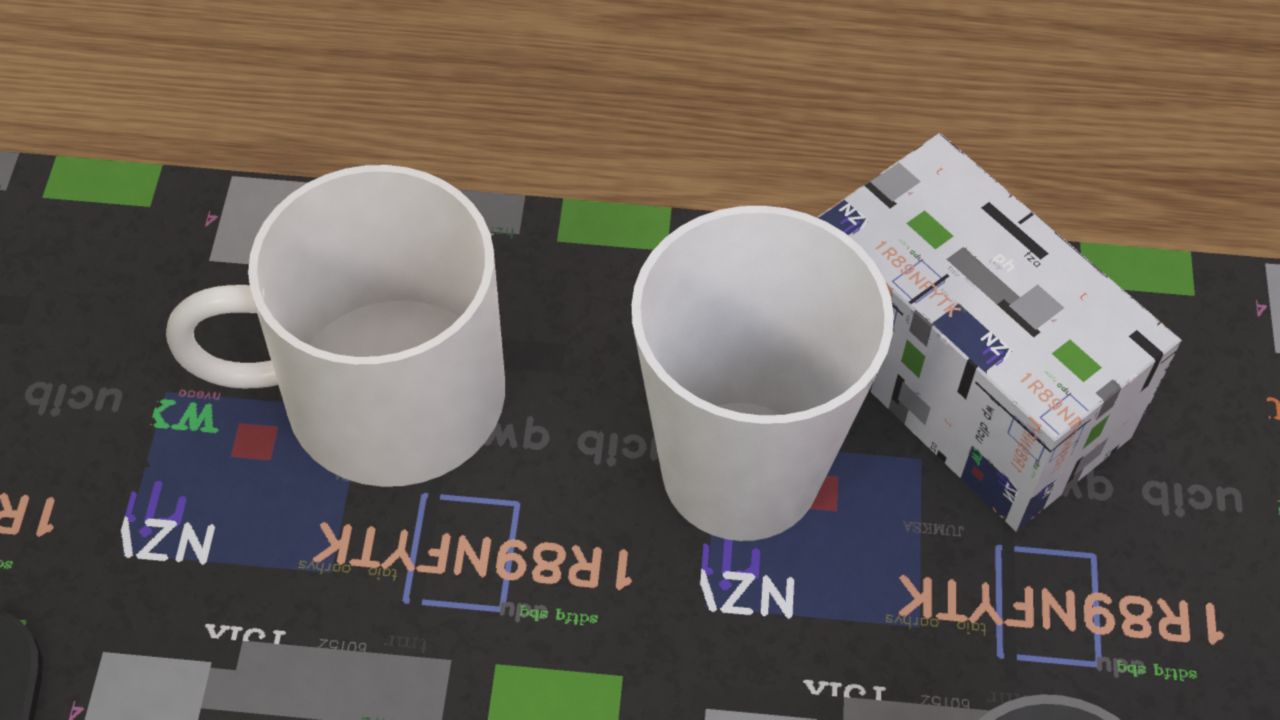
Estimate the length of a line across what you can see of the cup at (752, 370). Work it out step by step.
Actual size ~ 8.4 cm
Edge pixels: (632, 311), (853, 420)
Size in the image = sqrt((853 - 632)**2 + (420 - 311)**2) = 246 px
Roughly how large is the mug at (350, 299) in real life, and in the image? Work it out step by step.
Actual size ~ 11.9 cm
Edge pixels: (258, 234), (502, 407)
Size in the image = sqrt((502 - 258)**2 + (407 - 234)**2) = 299 px
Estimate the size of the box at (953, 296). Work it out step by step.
Actual size ~ 14.4 cm
Edge pixels: (849, 196), (1114, 451)
Size in the image = sqrt((1114 - 849)**2 + (451 - 196)**2) = 368 px
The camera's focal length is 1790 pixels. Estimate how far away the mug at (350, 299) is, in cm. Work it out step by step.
Depth = focal length * actual size / size in the image = 1790 * 11.9 / 299 = 71.2 cm
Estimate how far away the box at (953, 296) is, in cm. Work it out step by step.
Depth = focal length * actual size / size in the image = 1790 * 14.4 / 368 = 70.0 cm
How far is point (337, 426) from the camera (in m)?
0.67
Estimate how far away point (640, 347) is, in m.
0.60
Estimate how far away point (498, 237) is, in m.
0.77
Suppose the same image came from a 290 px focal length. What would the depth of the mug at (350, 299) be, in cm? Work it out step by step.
Depth = focal length * actual size / size in the image = 290 * 11.9 / 299 = 11.5 cm
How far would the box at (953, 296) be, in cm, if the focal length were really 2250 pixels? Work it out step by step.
Depth = focal length * actual size / size in the image = 2250 * 14.4 / 368 = 88.0 cm
